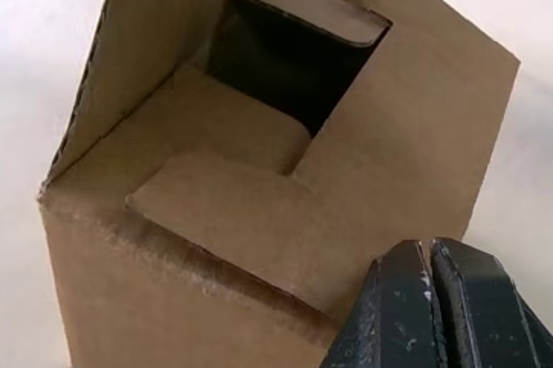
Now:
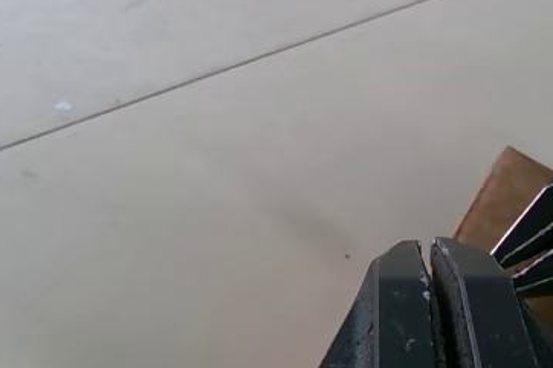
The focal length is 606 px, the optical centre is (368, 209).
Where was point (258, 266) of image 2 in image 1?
hidden
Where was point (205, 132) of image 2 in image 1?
out of view
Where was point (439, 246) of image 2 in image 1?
on the gripper
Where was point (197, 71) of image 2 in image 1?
out of view
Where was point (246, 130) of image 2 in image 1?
out of view
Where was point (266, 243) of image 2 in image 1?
hidden
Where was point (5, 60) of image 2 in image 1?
out of view
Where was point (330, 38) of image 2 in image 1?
out of view
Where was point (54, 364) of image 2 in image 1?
out of view
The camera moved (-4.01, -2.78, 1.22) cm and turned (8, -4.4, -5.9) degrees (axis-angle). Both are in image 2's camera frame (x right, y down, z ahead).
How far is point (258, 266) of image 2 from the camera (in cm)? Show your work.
Same point in image 1: hidden, so can't triangulate
Estimated depth ≈ 18.5 cm
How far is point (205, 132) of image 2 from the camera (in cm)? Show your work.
Same point in image 1: out of view, so can't triangulate
Estimated depth ≈ 22.1 cm
